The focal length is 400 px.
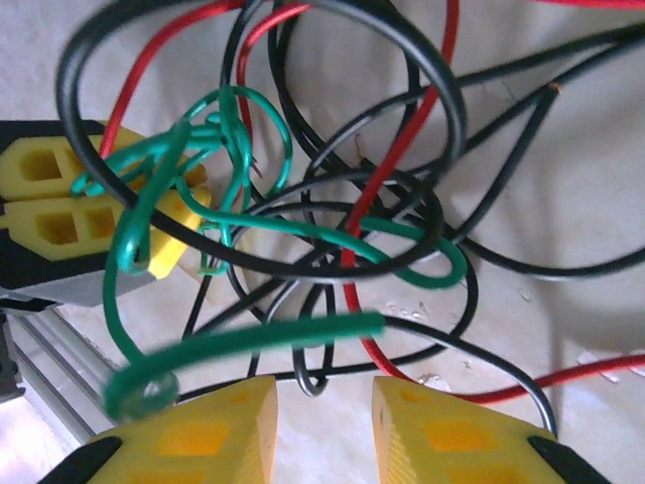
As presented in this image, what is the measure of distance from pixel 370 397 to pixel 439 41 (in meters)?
0.117

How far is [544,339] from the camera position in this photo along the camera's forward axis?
0.109 metres

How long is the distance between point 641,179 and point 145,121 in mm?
183

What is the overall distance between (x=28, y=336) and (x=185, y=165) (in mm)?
230

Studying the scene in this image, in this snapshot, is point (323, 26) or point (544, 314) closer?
point (544, 314)

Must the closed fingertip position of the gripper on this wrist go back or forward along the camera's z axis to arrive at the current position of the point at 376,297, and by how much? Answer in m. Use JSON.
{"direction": "forward", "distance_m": 0.040}

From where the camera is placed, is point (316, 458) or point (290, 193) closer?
point (290, 193)

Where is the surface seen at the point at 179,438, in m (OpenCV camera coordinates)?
(-0.026, 0.034, 0.070)

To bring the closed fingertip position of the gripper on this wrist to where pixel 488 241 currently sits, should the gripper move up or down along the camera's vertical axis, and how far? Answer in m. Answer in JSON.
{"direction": "up", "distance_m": 0.037}

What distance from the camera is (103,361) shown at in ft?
0.753

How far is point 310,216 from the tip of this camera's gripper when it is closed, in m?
0.062

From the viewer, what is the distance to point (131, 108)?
18.2 centimetres

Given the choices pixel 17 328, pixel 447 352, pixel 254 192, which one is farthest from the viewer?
pixel 17 328

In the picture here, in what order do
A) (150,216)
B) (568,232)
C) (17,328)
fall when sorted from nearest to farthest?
(150,216) → (568,232) → (17,328)

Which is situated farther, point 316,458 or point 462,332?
point 316,458

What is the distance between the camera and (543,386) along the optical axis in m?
0.108

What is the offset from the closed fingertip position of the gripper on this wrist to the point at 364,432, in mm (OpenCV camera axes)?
(15, 32, 51)

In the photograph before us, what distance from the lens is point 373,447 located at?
14.3cm

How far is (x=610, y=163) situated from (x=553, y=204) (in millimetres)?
15

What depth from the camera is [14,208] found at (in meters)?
0.110

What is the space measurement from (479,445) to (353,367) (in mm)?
68

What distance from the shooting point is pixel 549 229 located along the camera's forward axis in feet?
0.344

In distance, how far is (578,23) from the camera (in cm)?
9.5

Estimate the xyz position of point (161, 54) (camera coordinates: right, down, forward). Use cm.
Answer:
(-6.9, -8.1, 16.7)

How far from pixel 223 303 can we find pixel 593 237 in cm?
13.4

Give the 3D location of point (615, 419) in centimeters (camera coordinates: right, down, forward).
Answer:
(7.7, 4.6, 10.3)

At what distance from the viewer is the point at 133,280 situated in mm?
142
